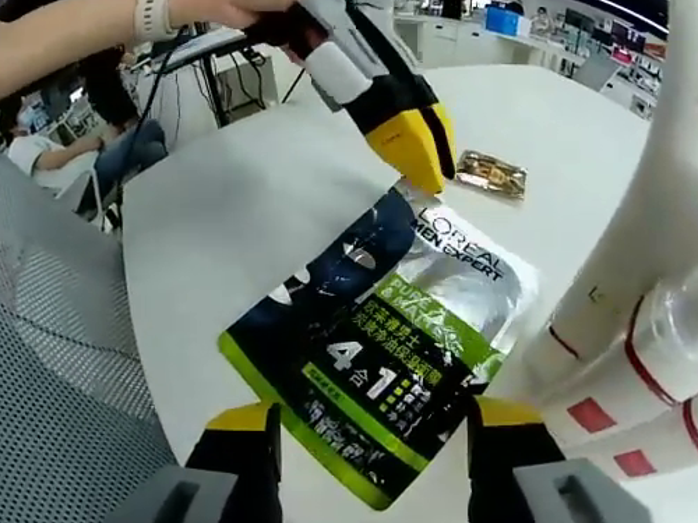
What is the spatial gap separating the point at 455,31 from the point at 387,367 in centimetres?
284.3

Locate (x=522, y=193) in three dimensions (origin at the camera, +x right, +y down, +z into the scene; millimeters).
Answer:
(137, -57, 202)

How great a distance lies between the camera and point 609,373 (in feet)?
0.17

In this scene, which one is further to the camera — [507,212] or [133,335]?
[507,212]

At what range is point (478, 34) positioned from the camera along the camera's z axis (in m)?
1.72

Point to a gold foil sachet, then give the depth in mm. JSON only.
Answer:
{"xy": [490, 175], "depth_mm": 219}

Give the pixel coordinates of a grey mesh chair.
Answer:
(28, 360)

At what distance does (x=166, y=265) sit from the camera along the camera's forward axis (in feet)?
0.60

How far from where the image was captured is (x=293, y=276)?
0.16 meters

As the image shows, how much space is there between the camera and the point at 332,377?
0.12m

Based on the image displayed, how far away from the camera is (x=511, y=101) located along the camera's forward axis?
36.3cm

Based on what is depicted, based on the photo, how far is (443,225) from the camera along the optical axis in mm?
173

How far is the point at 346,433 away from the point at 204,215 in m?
0.19

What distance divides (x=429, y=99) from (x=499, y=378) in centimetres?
15.9

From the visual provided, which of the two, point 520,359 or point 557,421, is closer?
point 557,421

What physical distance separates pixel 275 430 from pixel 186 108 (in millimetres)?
1860

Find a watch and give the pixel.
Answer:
(157, 7)

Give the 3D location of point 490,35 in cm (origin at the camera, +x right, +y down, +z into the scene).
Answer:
(107.4, -185.3, 163.7)

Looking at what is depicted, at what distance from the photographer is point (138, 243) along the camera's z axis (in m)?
0.20

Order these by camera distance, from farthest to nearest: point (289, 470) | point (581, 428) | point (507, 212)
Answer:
point (507, 212) → point (289, 470) → point (581, 428)
